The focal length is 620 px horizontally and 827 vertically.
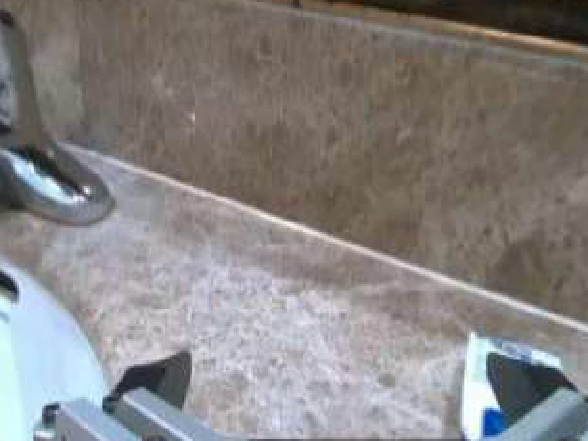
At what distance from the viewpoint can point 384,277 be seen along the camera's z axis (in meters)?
0.427

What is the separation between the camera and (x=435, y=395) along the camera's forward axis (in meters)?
0.348

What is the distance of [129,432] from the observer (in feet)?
0.459

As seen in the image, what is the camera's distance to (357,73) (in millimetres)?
411

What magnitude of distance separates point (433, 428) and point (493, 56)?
0.165 metres

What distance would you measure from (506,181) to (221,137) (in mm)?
215

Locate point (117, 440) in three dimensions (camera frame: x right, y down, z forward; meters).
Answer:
(-0.038, 0.035, 0.137)

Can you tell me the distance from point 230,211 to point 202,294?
0.086 m

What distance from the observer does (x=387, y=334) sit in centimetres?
38.6

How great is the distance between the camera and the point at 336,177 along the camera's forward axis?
1.450ft

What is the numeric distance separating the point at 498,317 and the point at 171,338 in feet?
0.670

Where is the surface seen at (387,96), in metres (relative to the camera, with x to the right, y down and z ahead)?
(0.062, -0.061, 0.405)

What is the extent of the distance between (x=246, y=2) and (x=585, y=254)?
0.255 m

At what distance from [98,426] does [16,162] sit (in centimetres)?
36.9

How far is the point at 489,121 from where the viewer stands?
0.378 metres

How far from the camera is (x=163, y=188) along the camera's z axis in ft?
1.695

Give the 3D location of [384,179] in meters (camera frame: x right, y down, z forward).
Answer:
(0.062, -0.021, 0.425)

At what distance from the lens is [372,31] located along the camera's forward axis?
398 millimetres

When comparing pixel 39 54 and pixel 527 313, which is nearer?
pixel 527 313
